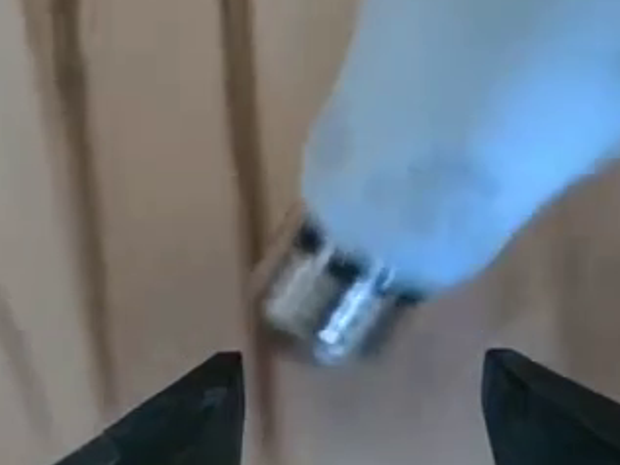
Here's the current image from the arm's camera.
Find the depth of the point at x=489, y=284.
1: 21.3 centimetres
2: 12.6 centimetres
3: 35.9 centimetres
2
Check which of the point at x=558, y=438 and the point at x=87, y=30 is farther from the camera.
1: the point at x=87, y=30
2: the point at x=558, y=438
1
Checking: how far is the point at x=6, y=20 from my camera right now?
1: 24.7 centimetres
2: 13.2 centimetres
2
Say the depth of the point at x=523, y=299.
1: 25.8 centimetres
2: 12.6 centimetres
2
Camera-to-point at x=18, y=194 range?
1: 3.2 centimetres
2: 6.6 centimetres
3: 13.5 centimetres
3
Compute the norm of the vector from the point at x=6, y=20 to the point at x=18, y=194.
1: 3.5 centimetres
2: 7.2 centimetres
1
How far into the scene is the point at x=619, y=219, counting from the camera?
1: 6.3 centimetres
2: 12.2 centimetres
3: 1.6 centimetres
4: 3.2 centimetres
2
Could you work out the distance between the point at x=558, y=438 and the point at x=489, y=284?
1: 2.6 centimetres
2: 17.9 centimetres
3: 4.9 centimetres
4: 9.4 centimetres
3
